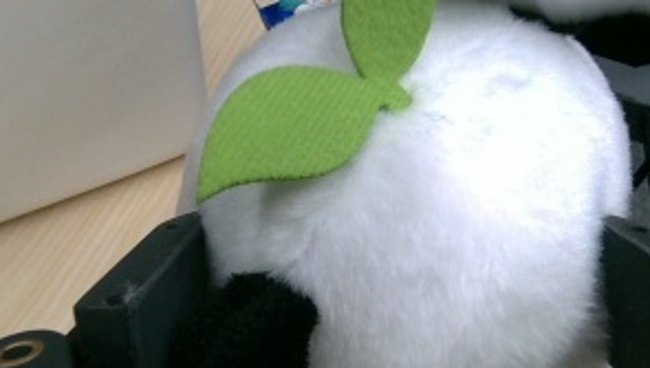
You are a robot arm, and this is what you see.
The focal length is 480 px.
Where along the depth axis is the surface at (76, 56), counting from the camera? 9.3 inches.
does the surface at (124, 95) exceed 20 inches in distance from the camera No.
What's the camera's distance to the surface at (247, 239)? 3.3 inches.
